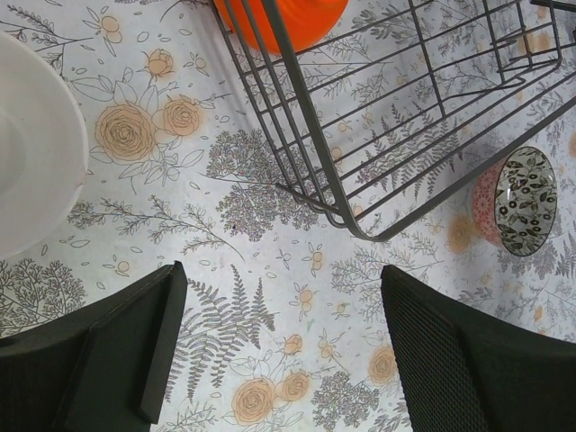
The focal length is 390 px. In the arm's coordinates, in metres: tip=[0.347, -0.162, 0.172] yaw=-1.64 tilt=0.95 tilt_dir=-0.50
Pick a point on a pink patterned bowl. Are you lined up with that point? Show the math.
Pink patterned bowl: pixel (516, 188)
Where the gripper would land if it went straight down: (175, 237)
Offset right in the picture ≈ 0.389 m
Offset up in the picture ≈ 0.044 m
Picture right, in the arm's axes = (cos(yaw), sin(yaw)) = (cos(-1.64), sin(-1.64)) = (-0.069, -0.998)
Picture up, in the arm's axes = (-sin(yaw), cos(yaw)) = (0.998, -0.069)
Move = offset right × picture right + offset up × picture up = 0.389 × (-0.069, -0.998) + 0.044 × (0.998, -0.069) = (0.017, -0.391) m
Target = tip + move = (0.347, -0.162) + (0.017, -0.391) = (0.364, -0.553) m
Distance to move = √(0.017² + (-0.391)²) = 0.391 m
Lined up (within 0.02 m)? 0.391 ≥ 0.02, so no
